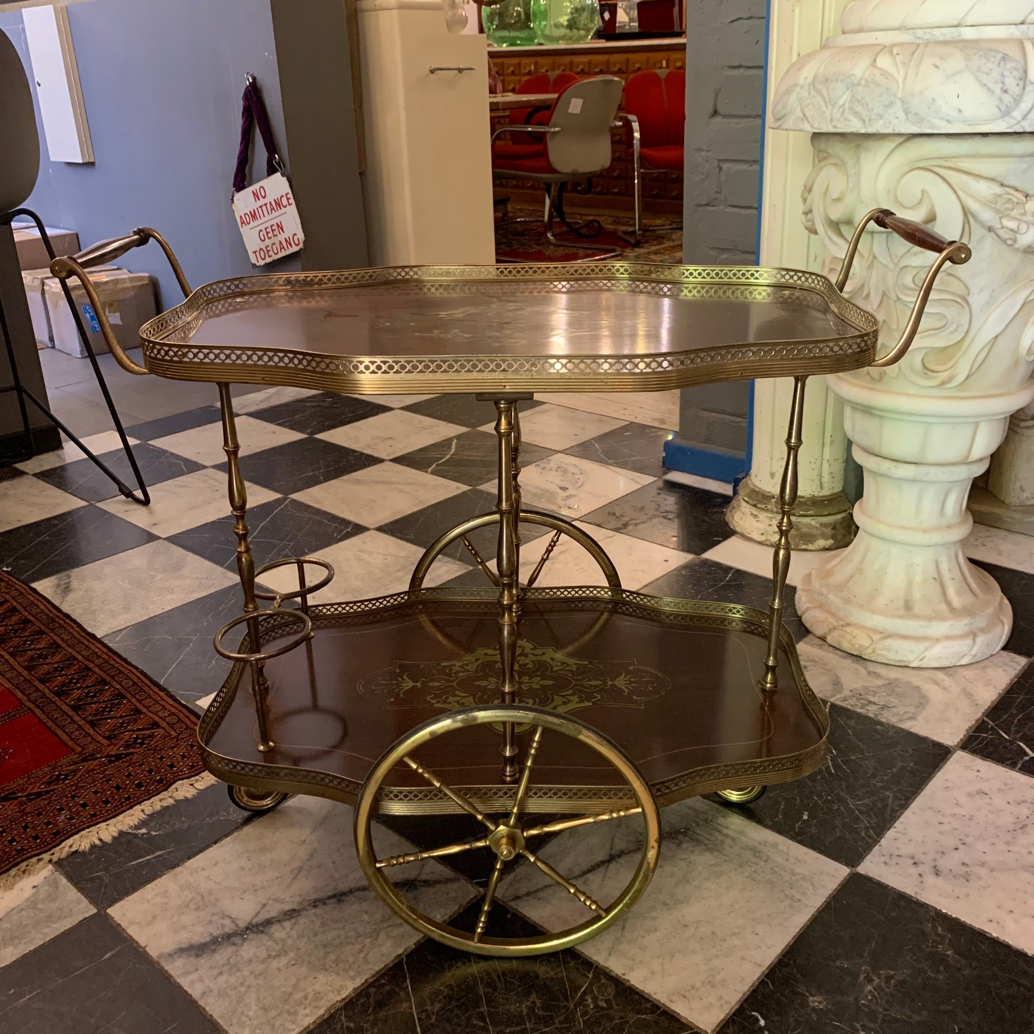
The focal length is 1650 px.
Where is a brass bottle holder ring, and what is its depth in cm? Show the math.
Pixel: (269, 652)
Endpoints: (215, 647), (311, 622)
Size in pixels = √((311 - 215)² + (647 - 622)²) = 99 px
Actual size ≈ 9.9 cm
Distance from the camera = focal length × actual size / size in pixels = 1650 × 9.9 / 99 = 165.0 cm
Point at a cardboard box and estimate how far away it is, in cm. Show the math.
Pixel: (116, 306)
Endpoints: (51, 322), (153, 296)
Size in pixels = √((153 - 51)² + (322 - 296)²) = 105 px
Actual size ≈ 25.4 cm
Distance from the camera = focal length × actual size / size in pixels = 1650 × 25.4 / 105 = 399.1 cm
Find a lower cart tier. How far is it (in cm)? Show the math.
Pixel: (560, 671)
Endpoints: (209, 707), (814, 697)
Size in pixels = √((814 - 209)² + (707 - 697)²) = 605 px
Actual size ≈ 63.8 cm
Distance from the camera = focal length × actual size / size in pixels = 1650 × 63.8 / 605 = 174.0 cm
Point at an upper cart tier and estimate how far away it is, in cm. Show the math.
Pixel: (513, 330)
Endpoints: (141, 335), (875, 325)
Size in pixels = √((875 - 141)² + (335 - 325)²) = 734 px
Actual size ≈ 69.3 cm
Distance from the camera = focal length × actual size / size in pixels = 1650 × 69.3 / 734 = 155.8 cm
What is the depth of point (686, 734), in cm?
167.1
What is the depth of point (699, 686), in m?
1.757
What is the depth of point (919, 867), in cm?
168.0
